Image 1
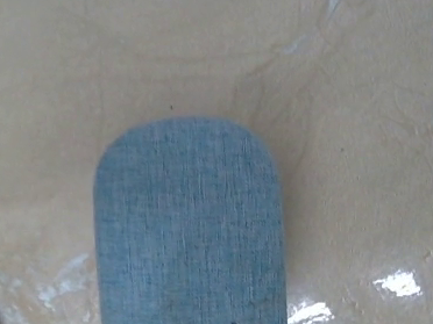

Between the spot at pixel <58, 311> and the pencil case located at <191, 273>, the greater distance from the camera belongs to the spot at pixel <58, 311>.
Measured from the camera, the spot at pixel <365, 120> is 17 cm away.
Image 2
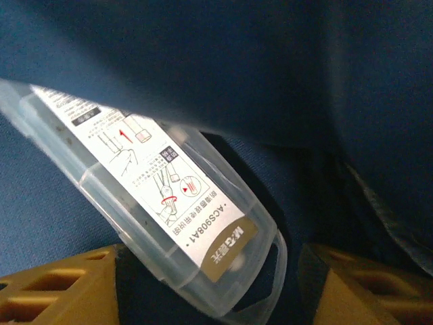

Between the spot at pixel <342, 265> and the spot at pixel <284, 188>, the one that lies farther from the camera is the spot at pixel <284, 188>.
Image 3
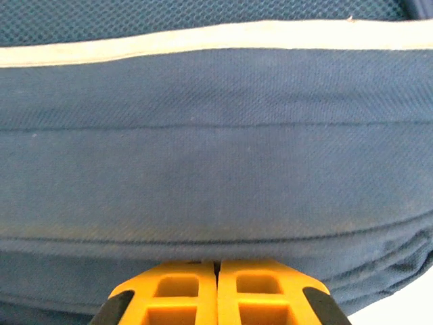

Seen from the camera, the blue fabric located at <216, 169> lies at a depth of 8 cm.
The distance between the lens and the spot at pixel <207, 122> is 8 cm.
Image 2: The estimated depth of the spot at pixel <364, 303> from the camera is 6 cm.
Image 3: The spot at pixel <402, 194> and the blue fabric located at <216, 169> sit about 5 cm from each other.
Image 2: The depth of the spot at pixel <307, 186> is 12 cm.
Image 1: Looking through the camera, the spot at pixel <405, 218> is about 17 cm away.
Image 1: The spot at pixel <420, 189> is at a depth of 17 cm.
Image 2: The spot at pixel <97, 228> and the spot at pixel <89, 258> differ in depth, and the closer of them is the spot at pixel <89, 258>.
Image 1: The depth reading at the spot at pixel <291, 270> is 17 cm.
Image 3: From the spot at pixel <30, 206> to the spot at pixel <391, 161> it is 11 cm.
